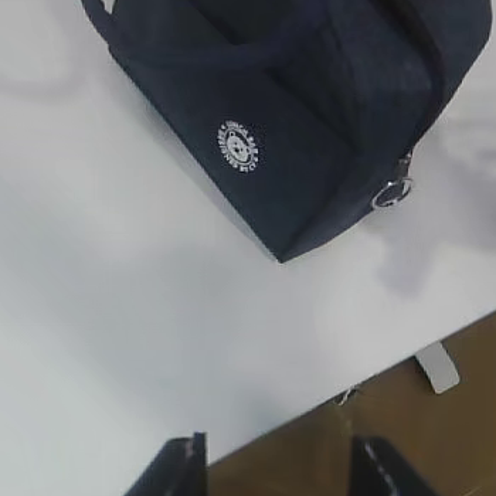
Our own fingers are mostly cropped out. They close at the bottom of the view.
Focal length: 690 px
* **the round white logo along-axis distance ahead of gripper (mm):** 350
* **side shift to align with the round white logo (mm):** left: 23
